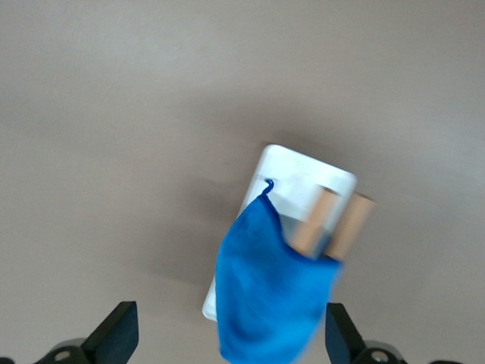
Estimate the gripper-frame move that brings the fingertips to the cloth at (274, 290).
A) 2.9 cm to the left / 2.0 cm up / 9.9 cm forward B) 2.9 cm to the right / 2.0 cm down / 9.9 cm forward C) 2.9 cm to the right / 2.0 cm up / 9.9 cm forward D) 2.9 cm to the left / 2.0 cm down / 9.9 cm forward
B
